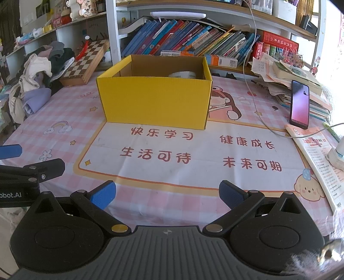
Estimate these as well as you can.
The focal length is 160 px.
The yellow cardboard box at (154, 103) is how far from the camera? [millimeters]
around 317 mm

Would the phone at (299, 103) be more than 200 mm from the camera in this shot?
yep

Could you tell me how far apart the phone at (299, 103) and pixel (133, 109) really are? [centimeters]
around 49.4 cm

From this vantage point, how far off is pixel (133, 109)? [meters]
around 0.334 m

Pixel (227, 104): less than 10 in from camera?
nope

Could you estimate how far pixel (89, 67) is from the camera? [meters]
around 0.554 m

